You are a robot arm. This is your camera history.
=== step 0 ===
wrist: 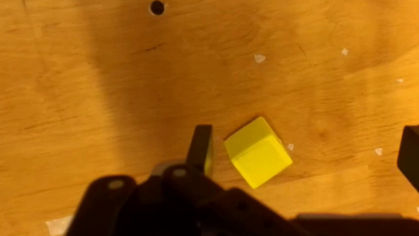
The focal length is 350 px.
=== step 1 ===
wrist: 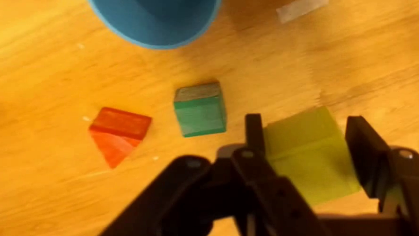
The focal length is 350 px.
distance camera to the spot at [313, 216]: 8.5 centimeters
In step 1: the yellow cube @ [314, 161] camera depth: 14.2 centimeters
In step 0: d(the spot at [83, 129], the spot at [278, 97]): 14.0 centimeters
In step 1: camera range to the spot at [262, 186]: 9.8 centimeters
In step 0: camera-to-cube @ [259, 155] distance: 23.6 centimeters
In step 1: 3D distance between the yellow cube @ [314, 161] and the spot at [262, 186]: 5.3 centimeters
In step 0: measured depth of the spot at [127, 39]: 23.8 centimeters
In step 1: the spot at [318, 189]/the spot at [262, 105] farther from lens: The spot at [262, 105]
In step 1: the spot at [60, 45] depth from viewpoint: 31.1 centimeters
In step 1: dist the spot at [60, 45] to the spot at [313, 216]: 28.6 centimeters
